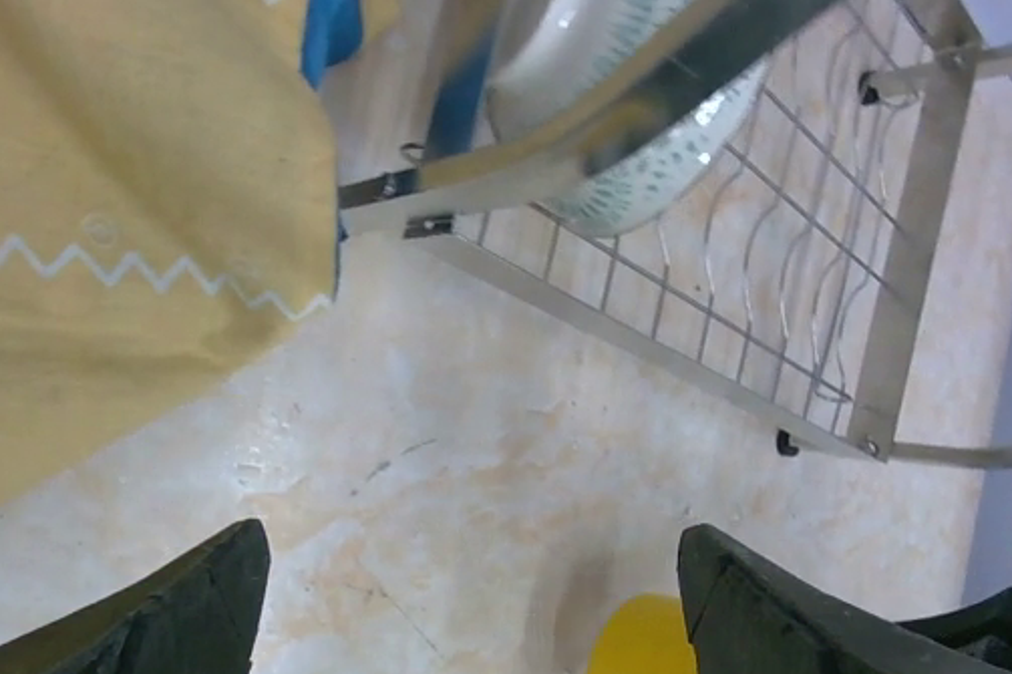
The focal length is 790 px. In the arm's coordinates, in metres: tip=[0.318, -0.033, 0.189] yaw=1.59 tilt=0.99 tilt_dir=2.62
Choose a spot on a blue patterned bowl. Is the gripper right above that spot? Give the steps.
Blue patterned bowl: at (582, 15)
Where the gripper would land: (187, 470)
Error right in the picture: about 0.087 m
Error up in the picture: about 0.141 m
Picture right, in the arm's axes = (cos(yaw), sin(yaw)) = (cos(1.59), sin(1.59)) = (-0.019, 1.000)
Picture up, in the arm's axes = (-sin(yaw), cos(yaw)) = (-1.000, -0.019)
Move = error right * picture right + error up * picture up = 0.087 * (-0.019, 1.000) + 0.141 * (-1.000, -0.019) = (-0.143, 0.084) m
Target = tip + move = (0.318, -0.033) + (-0.143, 0.084) = (0.175, 0.051) m
Length of the move = sqrt((-0.143)^2 + 0.084^2) = 0.166 m
Lined up (within 0.02 m)? 0.166 >= 0.02, so no
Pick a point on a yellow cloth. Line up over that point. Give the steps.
Yellow cloth: at (77, 210)
Where the gripper would land: (187, 470)
Error right in the picture: about -0.037 m
Error up in the picture: about 0.087 m
Picture right, in the arm's axes = (cos(yaw), sin(yaw)) = (cos(1.59), sin(1.59)) = (-0.019, 1.000)
Picture up, in the arm's axes = (-sin(yaw), cos(yaw)) = (-1.000, -0.019)
Move = error right * picture right + error up * picture up = -0.037 * (-0.019, 1.000) + 0.087 * (-1.000, -0.019) = (-0.086, -0.039) m
Target = tip + move = (0.318, -0.033) + (-0.086, -0.039) = (0.232, -0.072) m
Length of the move = sqrt((-0.086)^2 + (-0.039)^2) = 0.094 m
Lined up already (within 0.02 m)? 0.094 >= 0.02, so no
